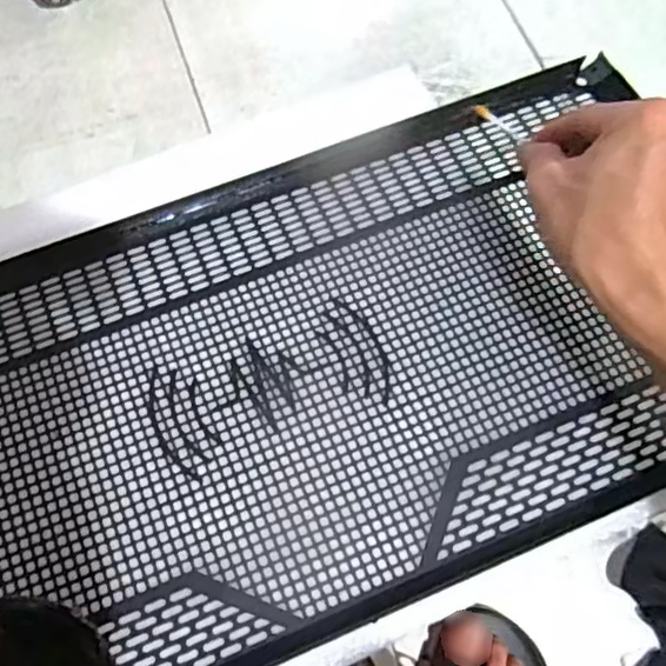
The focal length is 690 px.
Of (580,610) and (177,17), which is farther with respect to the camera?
(177,17)

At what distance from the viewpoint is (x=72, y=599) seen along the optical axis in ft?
1.00

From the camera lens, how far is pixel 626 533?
64.3 centimetres

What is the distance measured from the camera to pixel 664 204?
332 mm

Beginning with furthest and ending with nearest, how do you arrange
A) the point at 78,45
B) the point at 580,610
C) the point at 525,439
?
the point at 78,45, the point at 580,610, the point at 525,439

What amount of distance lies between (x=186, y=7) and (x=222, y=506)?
27.56 inches

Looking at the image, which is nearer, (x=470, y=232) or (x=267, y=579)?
(x=267, y=579)

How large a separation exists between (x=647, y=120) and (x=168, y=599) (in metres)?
0.31

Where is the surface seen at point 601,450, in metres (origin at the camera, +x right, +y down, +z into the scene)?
(0.130, 0.058, 0.362)

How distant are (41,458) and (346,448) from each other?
152mm

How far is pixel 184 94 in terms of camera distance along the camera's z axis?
0.78 m

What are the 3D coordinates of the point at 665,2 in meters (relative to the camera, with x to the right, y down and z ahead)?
(0.392, -0.397, 0.896)

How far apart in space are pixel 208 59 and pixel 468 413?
24.06 inches

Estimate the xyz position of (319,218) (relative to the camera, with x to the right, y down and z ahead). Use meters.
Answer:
(-0.010, -0.065, 0.398)

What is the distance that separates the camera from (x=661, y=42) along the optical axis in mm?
866

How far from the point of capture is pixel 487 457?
353 millimetres

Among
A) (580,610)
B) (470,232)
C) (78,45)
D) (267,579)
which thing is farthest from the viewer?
(78,45)

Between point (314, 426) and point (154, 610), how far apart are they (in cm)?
11.5

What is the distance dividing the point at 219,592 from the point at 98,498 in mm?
73

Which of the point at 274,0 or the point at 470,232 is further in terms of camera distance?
the point at 274,0

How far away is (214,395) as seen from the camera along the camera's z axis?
350mm

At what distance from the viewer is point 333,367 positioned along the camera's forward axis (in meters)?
0.36

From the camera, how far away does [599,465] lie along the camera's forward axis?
0.36 metres
